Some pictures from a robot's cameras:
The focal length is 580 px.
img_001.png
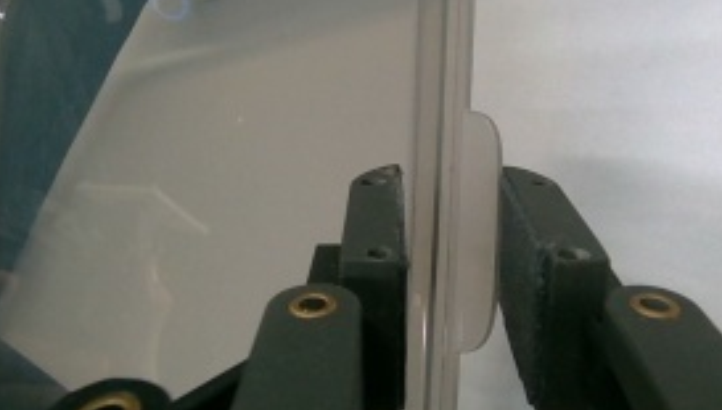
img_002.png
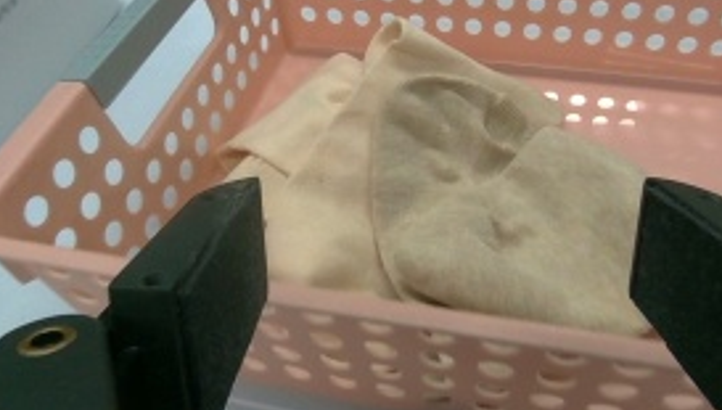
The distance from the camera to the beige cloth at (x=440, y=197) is 23.1 centimetres.
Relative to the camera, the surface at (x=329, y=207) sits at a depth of 22.6 centimetres.
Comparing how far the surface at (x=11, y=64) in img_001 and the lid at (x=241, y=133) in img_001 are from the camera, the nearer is the lid at (x=241, y=133) in img_001.
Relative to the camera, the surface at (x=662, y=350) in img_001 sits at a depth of 6.0 centimetres.
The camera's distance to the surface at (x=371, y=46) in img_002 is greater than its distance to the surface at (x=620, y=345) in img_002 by 12.9 centimetres.
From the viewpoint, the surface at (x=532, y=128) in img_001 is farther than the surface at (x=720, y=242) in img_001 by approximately 3.6 centimetres.
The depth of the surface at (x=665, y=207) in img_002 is 8.8 centimetres.
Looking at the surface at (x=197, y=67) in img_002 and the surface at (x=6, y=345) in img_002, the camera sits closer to the surface at (x=6, y=345) in img_002.
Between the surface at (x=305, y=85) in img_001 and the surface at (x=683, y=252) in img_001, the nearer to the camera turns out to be the surface at (x=683, y=252) in img_001.
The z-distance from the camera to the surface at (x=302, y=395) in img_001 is 5.8 centimetres.
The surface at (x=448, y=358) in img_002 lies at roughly 14.5 centimetres from the camera.
